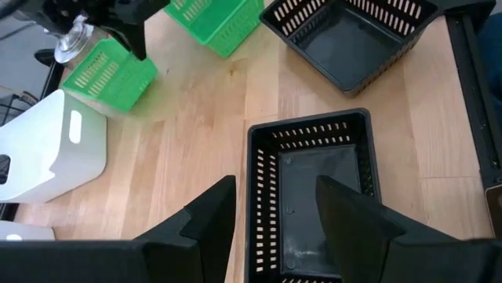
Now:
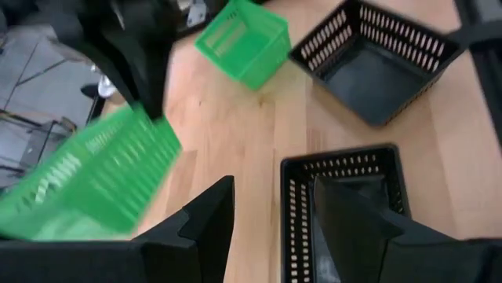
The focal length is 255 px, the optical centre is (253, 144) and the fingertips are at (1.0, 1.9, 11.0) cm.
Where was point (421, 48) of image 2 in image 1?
[399, 11]
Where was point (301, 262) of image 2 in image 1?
[268, 235]
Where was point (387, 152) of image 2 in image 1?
[358, 119]
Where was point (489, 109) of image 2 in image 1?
[460, 78]
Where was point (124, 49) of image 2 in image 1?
out of view
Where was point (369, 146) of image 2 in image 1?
[340, 113]
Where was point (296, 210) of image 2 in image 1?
[264, 180]
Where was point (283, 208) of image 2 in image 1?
[249, 178]
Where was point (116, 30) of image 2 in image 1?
out of view
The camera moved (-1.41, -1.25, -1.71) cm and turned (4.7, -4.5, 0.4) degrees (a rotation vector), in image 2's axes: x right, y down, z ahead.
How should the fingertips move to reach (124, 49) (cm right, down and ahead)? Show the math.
Match in image 1: out of view, so can't triangulate
Estimated depth ≈ 16.7 cm
Right of the camera = (x − centre x) × depth ÷ focal length = (124 − 253) × 16.7 ÷ 255 = -8.4 cm
Down from the camera = (y − centre y) × depth ÷ focal length = (49 − 144) × 16.7 ÷ 255 = -6.2 cm
Offset = (right, down, depth) − fingertips = (-8.4, -6.2, 16.7) − (1.0, 1.9, 11.0) = (-9.4, -8.1, 5.7) cm
Between the fingers? no
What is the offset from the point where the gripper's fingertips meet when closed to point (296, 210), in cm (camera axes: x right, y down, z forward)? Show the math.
Match in image 1: (264, 180)
Lens distortion: small
Corrected for the turn = (264, 180) rotated by (-4.7, 4.5, -0.4) degrees = (285, 202)
Parallax in x = 285 − 296 = -11 px
Pixels from centre = 285 − 253 = 32 px
Depth = (focal length × move right − pixels from centre × move ahead) ÷ parallax = (255 × (-1.41) − 32 × (-1.71)) ÷ (-11) = (-359.55 − (-54.72)) ÷ (-11) = -304.83 ÷ (-11) = 27.7 cm
Right of the camera = (x − centre x) × depth ÷ focal length = (296 − 253) × 27.7 ÷ 255 = 4.7 cm
Down from the camera = (y − centre y) × depth ÷ focal length = (210 − 144) × 27.7 ÷ 255 = 7.2 cm
Offset = (right, down, depth) − fingertips = (4.7, 7.2, 27.7) − (1.0, 1.9, 11.0) = (3.7, 5.3, 16.7) cm
Between the fingers? no
